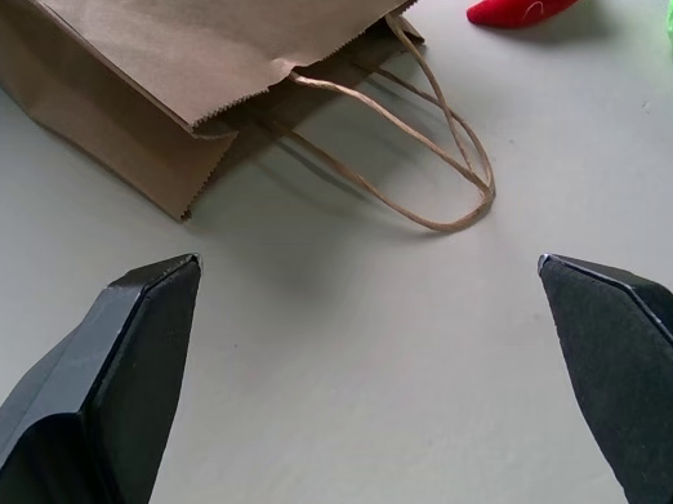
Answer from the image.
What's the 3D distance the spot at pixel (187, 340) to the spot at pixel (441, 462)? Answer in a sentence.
The spot at pixel (187, 340) and the spot at pixel (441, 462) are 0.123 metres apart.
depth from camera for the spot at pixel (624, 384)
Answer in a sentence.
Looking through the camera, the spot at pixel (624, 384) is about 0.078 metres away.
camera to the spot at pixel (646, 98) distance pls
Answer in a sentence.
In this image, the depth of the spot at pixel (646, 98) is roughly 0.313 metres.
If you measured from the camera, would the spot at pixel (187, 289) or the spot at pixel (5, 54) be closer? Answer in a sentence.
Between the spot at pixel (187, 289) and the spot at pixel (5, 54), the one that comes first in depth is the spot at pixel (187, 289).
